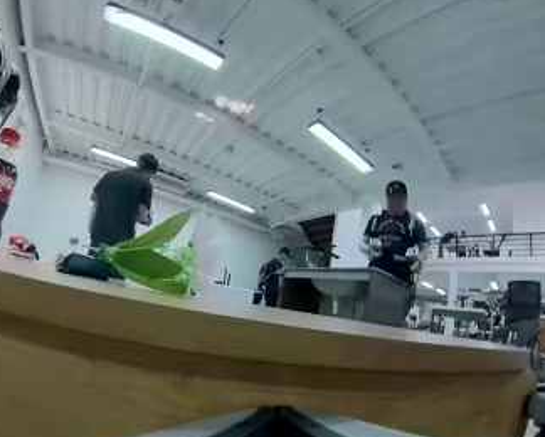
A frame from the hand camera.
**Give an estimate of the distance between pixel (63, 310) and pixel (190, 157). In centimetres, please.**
528cm

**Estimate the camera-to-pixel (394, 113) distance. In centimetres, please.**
298cm

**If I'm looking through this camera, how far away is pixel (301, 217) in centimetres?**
542cm

